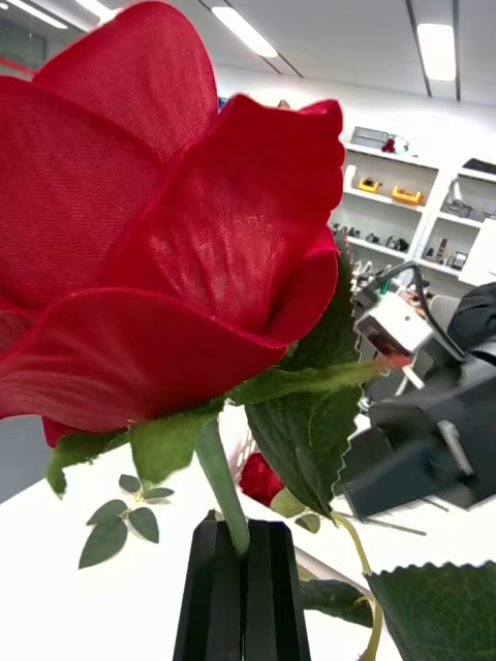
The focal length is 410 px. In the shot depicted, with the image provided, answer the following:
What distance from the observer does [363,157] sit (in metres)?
5.426

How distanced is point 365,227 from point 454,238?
3.585 ft

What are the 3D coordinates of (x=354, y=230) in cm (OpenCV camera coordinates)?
(147.0, -135.2, 545.2)

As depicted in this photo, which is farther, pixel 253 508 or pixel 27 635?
pixel 253 508

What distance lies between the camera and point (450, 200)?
16.555ft

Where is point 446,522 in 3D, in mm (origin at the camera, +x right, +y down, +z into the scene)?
(348, 332, 695)

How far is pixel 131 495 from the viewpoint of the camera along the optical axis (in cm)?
58.8

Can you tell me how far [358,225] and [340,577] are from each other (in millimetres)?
5378

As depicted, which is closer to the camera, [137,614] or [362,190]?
[137,614]

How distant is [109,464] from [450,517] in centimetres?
58.6

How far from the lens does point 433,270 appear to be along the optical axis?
5.028m

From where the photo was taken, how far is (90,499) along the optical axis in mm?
566

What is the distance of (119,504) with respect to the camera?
565mm

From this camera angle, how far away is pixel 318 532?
600 millimetres

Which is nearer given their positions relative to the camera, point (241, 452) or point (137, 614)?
point (137, 614)

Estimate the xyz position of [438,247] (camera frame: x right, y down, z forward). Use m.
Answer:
(2.421, -1.052, 5.062)

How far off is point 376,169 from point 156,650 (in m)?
5.836

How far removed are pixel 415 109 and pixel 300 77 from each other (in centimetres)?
170.2

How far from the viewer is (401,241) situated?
5235 mm

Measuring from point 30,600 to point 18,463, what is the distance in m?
1.525

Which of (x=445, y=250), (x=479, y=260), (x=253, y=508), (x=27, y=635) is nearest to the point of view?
(x=27, y=635)

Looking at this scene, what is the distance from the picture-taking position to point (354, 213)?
545.2 centimetres

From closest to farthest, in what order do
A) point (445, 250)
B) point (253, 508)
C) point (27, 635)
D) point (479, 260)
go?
point (27, 635) < point (253, 508) < point (479, 260) < point (445, 250)
